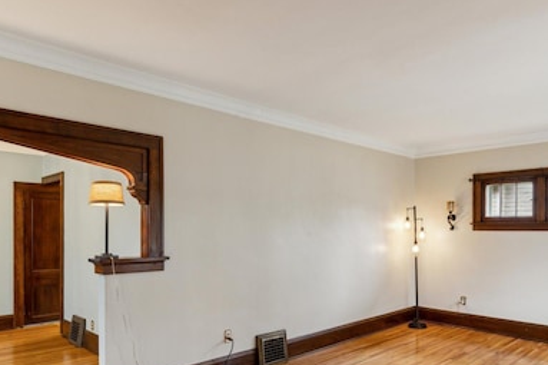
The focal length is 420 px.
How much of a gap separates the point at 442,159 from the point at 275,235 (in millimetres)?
3192

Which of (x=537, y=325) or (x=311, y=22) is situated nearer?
(x=311, y=22)

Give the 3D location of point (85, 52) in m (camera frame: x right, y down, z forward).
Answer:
(-1.33, -0.91, 3.28)

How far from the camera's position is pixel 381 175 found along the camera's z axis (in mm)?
5898

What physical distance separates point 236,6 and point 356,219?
3.55 metres

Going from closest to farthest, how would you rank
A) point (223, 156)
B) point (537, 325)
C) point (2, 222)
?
point (223, 156) < point (537, 325) < point (2, 222)

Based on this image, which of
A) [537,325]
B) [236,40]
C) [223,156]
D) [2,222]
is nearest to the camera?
[236,40]

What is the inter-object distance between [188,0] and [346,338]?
166 inches

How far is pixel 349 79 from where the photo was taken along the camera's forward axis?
3586mm

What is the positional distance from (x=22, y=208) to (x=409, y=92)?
5.89 metres

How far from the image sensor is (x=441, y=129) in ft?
17.0

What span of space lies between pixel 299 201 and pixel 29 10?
296cm

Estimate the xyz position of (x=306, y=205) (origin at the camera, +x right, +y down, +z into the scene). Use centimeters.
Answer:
(40, 29, 486)

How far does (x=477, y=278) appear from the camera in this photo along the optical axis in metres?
5.56

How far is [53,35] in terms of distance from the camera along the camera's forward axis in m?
3.01

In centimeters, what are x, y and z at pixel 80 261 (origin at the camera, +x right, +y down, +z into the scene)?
(-246, 104, 554)

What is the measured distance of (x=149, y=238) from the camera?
3.56 metres

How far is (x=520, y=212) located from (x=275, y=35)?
4.34 meters

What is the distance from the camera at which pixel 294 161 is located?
188 inches

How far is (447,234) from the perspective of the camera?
234 inches

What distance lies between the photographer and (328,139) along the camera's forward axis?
17.1ft

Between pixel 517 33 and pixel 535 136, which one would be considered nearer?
pixel 517 33

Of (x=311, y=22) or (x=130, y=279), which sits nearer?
(x=311, y=22)
